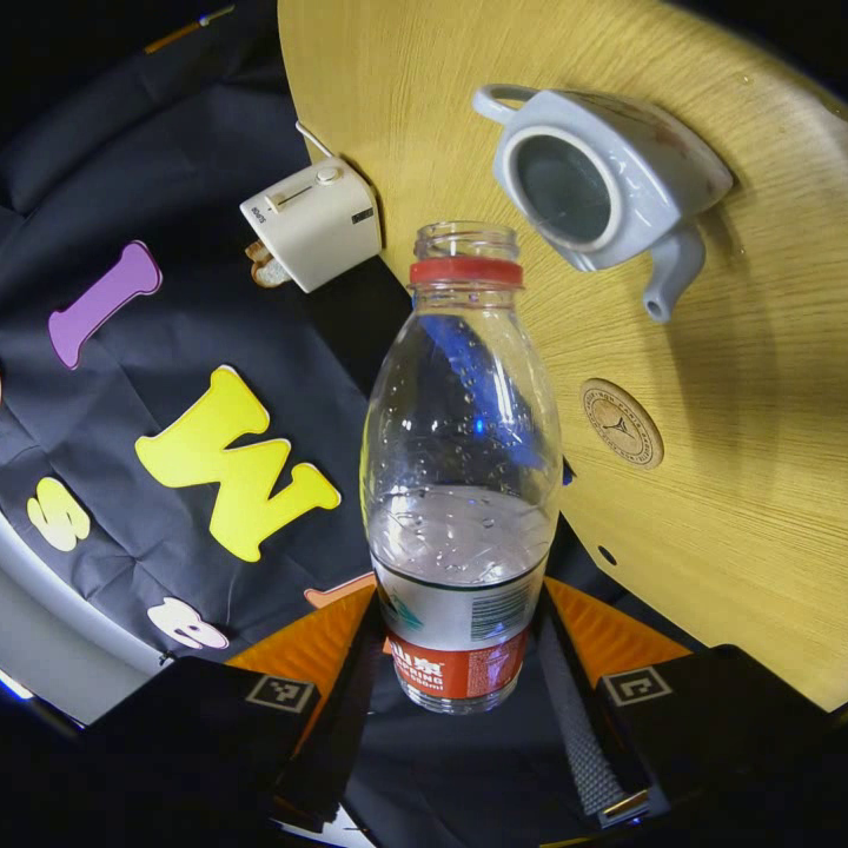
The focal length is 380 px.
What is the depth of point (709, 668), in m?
0.056
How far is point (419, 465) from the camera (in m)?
0.087
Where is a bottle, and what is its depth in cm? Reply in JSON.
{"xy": [461, 457], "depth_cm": 8.5}
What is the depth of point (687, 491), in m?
0.248
